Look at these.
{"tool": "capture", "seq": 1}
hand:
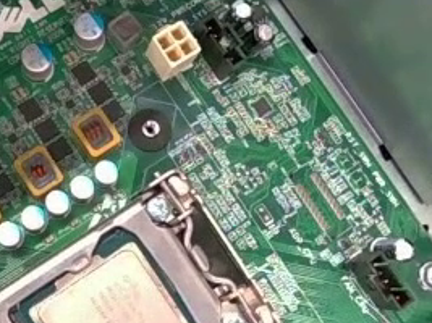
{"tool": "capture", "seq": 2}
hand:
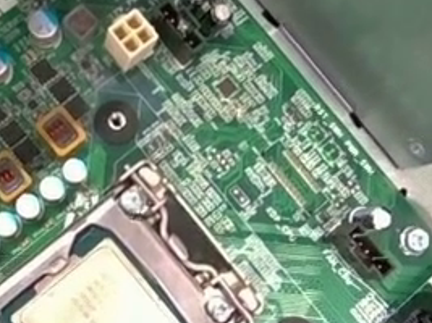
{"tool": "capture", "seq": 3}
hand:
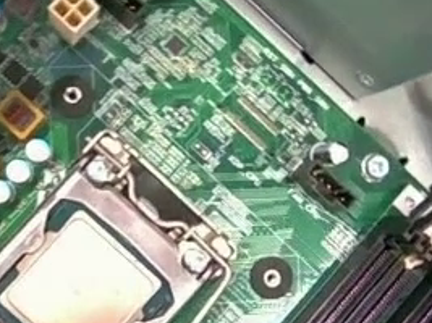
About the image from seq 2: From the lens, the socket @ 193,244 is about 0.173 m away.
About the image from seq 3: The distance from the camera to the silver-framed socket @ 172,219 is 0.179 m.
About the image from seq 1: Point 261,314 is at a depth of 0.175 m.
